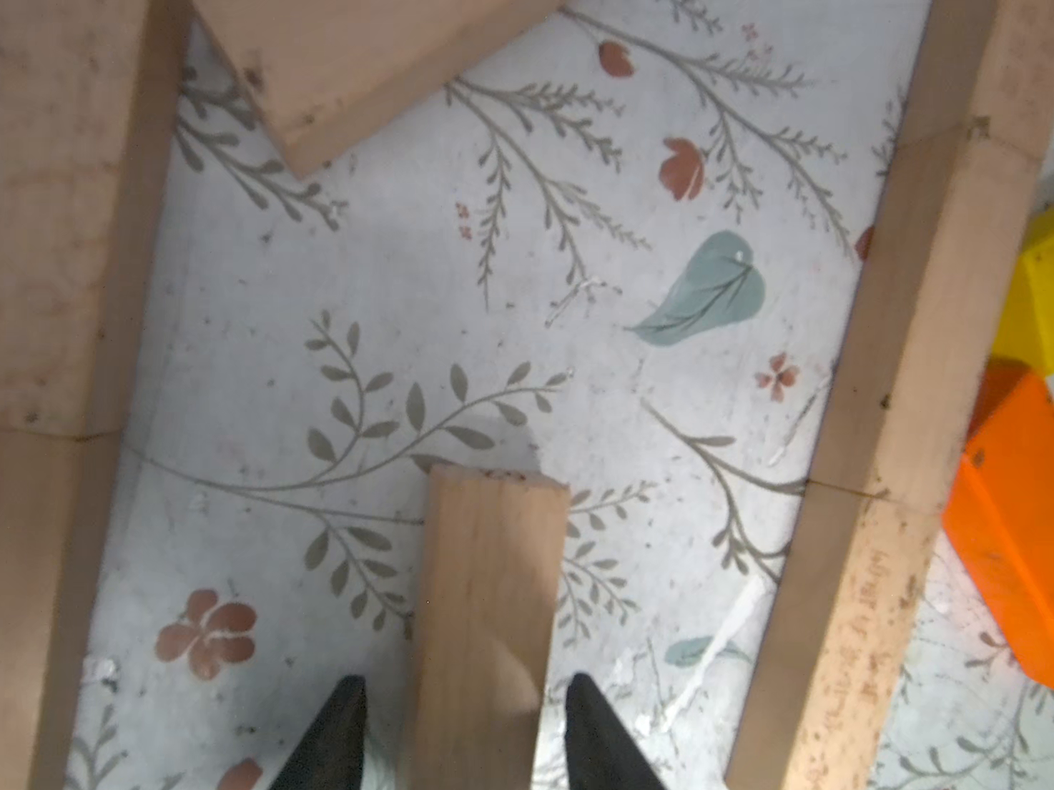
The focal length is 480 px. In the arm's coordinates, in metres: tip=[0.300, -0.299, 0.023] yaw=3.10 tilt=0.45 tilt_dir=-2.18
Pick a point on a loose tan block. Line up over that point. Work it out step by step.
Loose tan block: pixel (485, 595)
Where the gripper would land: (462, 698)
Gap right in the image ≈ 0.001 m
Gap up in the image ≈ 0.025 m
Image right, in the arm's axes = (cos(yaw), sin(yaw)) = (cos(3.10), sin(3.10)) = (-0.999, 0.042)
Image up, in the arm's axes = (-sin(yaw), cos(yaw)) = (-0.042, -0.999)
Move = gap right × image right + gap up × image up = 0.001 × (-0.999, 0.042) + 0.025 × (-0.042, -0.999) = (-0.002, -0.025) m
Goal = tip + move = (0.300, -0.299) + (-0.002, -0.025) = (0.298, -0.324) m
Distance to move = √((-0.002)² + (-0.025)²) = 0.025 m
Lined up to begin with (within 0.02 m)? 0.025 ≥ 0.02, so no
